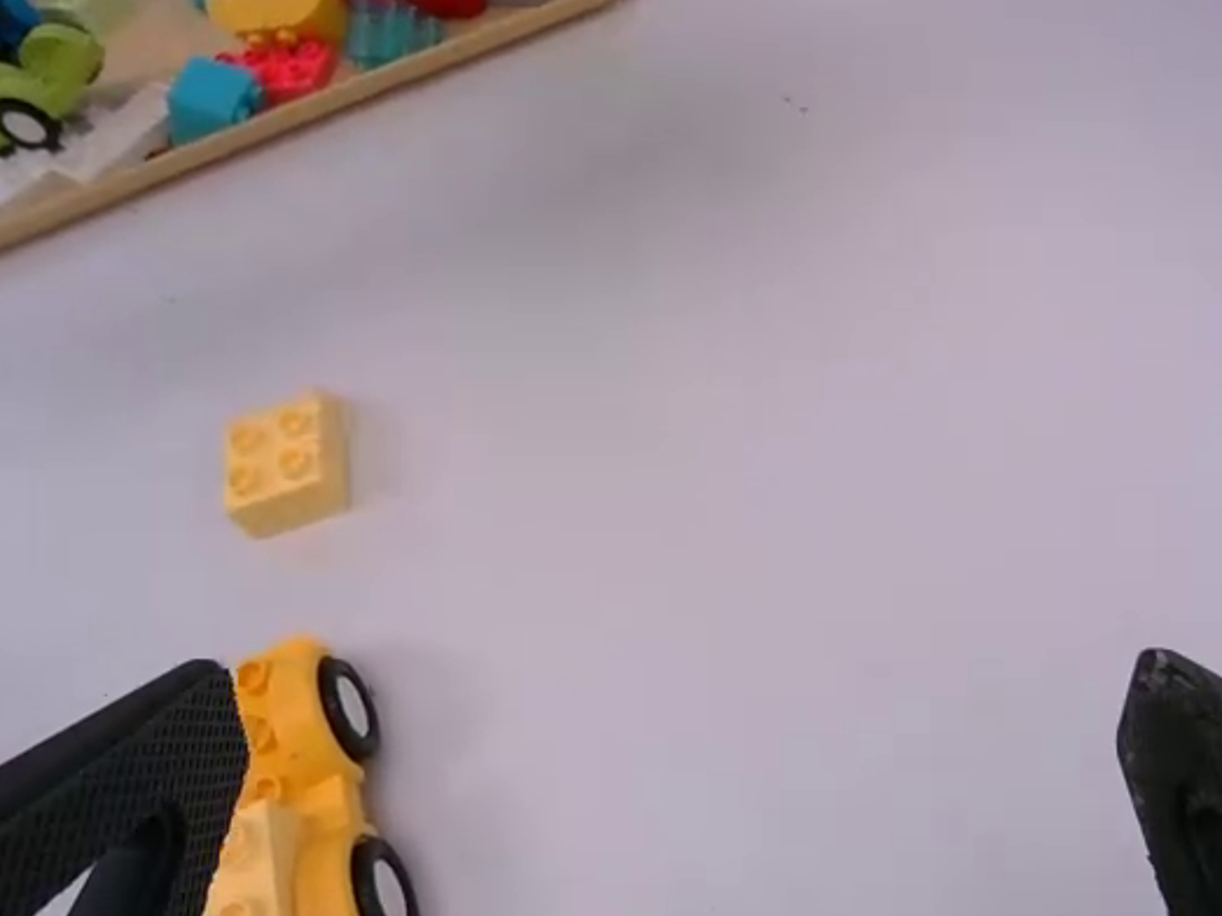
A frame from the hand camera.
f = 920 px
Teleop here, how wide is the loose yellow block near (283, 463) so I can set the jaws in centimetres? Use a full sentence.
Edge to edge, the loose yellow block near (283, 463) spans 3.7 cm.
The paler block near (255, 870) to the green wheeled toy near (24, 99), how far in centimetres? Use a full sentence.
The distance separating the paler block near (255, 870) and the green wheeled toy is roughly 38.0 cm.
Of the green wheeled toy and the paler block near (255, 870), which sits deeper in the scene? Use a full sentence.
Of the green wheeled toy and the paler block near (255, 870), the one sitting further away is the green wheeled toy.
